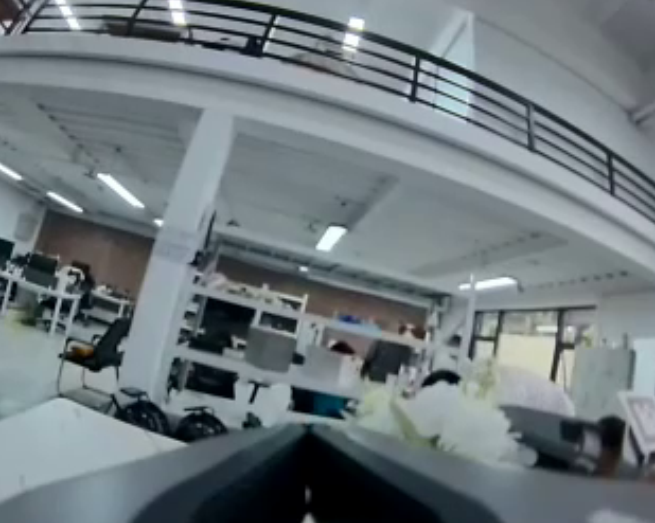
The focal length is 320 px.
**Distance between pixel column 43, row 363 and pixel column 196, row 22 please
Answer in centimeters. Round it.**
440 cm.

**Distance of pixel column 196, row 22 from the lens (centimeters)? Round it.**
263 cm.

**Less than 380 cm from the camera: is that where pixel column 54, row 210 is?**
No.

